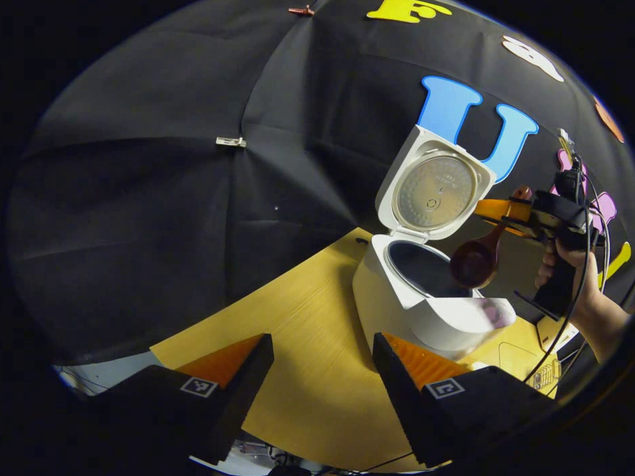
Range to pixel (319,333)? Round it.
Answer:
Approximately 0.34 m.
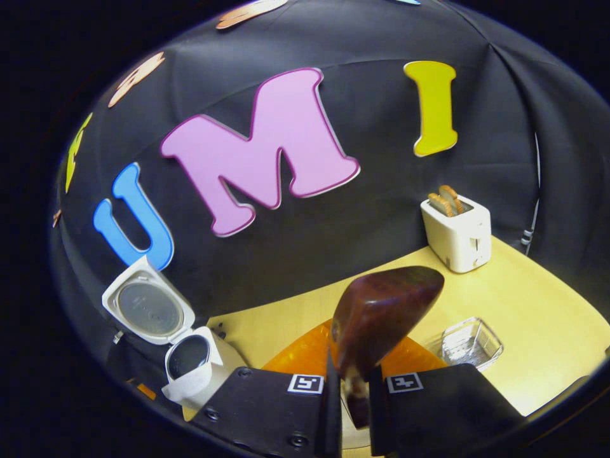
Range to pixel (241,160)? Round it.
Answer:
Approximately 0.37 m.
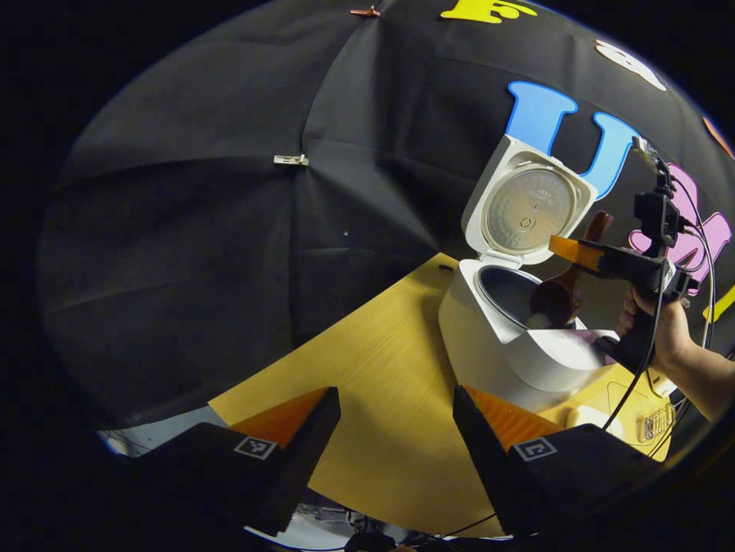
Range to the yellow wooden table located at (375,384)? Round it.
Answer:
Approximately 0.31 m.
